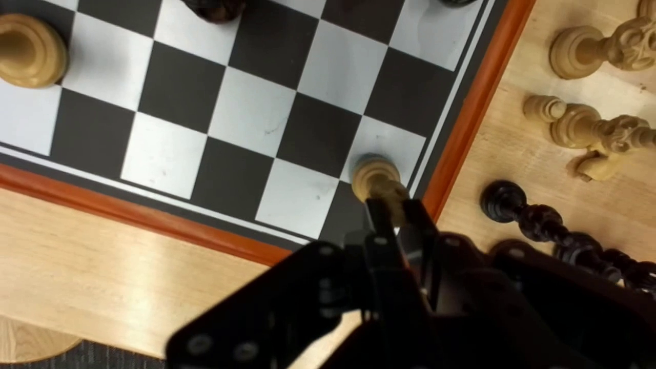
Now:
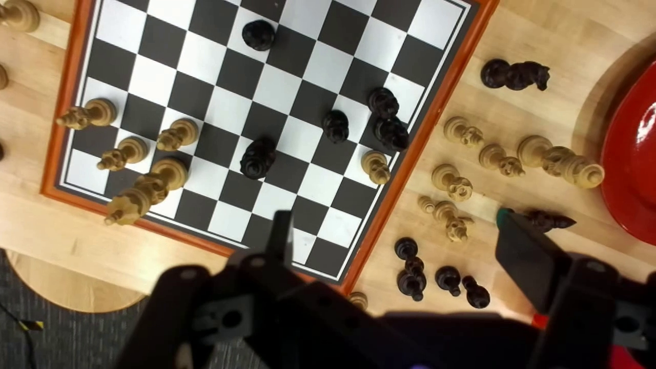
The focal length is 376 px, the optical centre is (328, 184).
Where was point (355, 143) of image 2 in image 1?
out of view
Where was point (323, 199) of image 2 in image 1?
[352, 101]
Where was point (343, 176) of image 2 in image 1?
[389, 47]
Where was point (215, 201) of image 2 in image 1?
[134, 112]
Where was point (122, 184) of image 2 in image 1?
out of view
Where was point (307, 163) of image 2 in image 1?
[316, 20]
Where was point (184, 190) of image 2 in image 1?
[69, 92]
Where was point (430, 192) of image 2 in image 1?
[546, 88]
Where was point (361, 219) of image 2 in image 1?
[426, 135]
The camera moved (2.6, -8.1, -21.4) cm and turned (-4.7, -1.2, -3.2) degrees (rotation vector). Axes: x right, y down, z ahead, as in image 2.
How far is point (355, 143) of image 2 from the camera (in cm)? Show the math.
In image 1: out of view, so can't triangulate
Depth by eye ≈ 40.2 cm
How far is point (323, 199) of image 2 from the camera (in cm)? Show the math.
In image 1: (352, 101)
Lens distortion: small
With the camera's turn undone = (352, 101) rotated by (4.7, 1.2, 3.2) degrees = (366, 70)
Shift in y = 70 − 199 = -129 px
Pixels from centre = 70 − 184 = -114 px
Depth = (focal length × move down − pixels from centre × move ahead) / shift = (376 × (-8.1) − (-114) × (-21.4)) / (-129) = (-3045.6 − 2439.6) / (-129) = -5485.2 / (-129) = 42.5 cm
